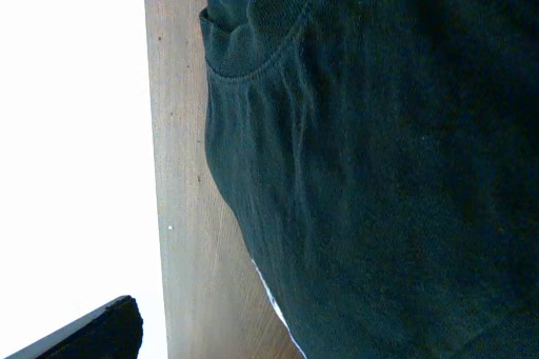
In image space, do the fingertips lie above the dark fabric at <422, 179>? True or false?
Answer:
False
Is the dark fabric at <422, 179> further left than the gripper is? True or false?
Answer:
False
